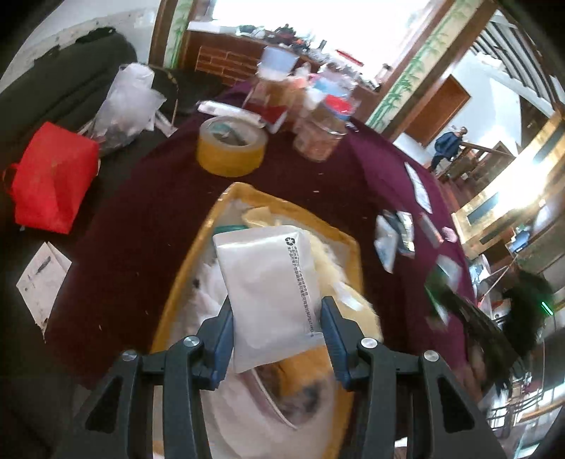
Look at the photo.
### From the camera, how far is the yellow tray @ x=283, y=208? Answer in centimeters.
Somewhere near 27.2 centimeters.

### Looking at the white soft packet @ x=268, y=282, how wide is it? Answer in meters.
I'd put it at 0.049 meters.

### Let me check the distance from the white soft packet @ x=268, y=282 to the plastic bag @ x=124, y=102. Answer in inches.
Close to 33.6 inches.

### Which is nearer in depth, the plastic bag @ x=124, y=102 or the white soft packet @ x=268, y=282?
The white soft packet, by the look of it.

